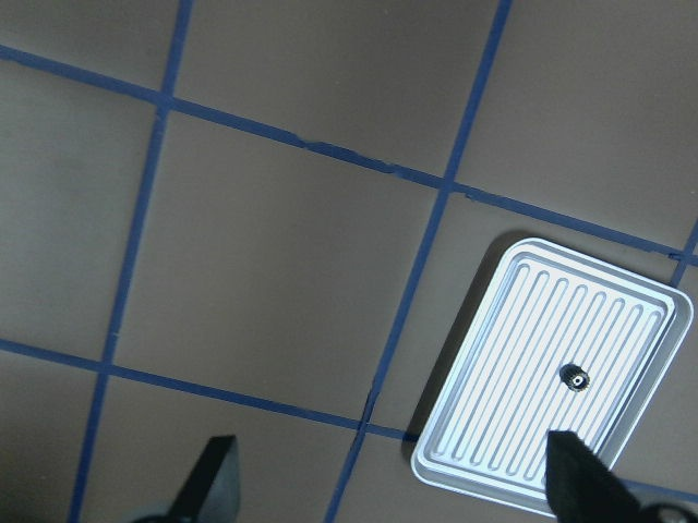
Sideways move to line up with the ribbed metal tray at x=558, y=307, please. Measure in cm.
right by 17.6
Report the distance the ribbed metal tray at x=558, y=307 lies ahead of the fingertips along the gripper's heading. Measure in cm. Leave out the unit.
29.9
